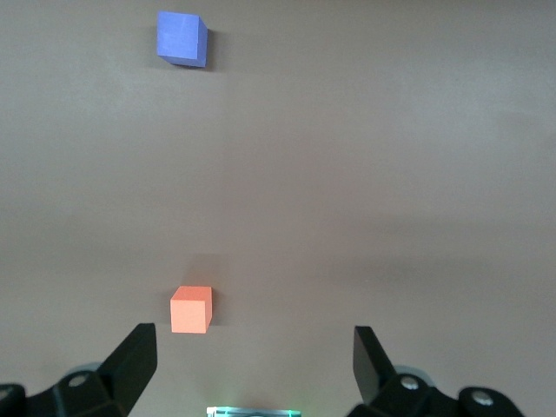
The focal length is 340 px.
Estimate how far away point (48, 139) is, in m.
0.57
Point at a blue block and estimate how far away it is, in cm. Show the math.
Location: (182, 32)
Edge pixels: (157, 36), (207, 41)
Span in pixels = √((207 - 157)² + (41 - 36)²) = 50 px
Real span ≈ 7.4 cm
Depth = focal length · real span / span in pixels = 340 · 7.4 / 50 = 50.3 cm
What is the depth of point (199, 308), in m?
0.58
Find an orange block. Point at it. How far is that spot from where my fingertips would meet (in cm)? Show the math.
Where the fingertips would meet: at (258, 332), depth ≈ 16.4 cm
Orange block: at (192, 301), depth ≈ 58.0 cm
Ahead = object depth - fingertip depth = 58.0 - 16.4 = 41.6 cm
Right of the fingertips ≈ -14.1 cm
Down from the fingertips ≈ 9.9 cm
Distance = √(ahead² + right² + down²) = √(41.6² + (-14.1)² + 9.9²) = 45.0 cm
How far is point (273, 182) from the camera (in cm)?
59.4
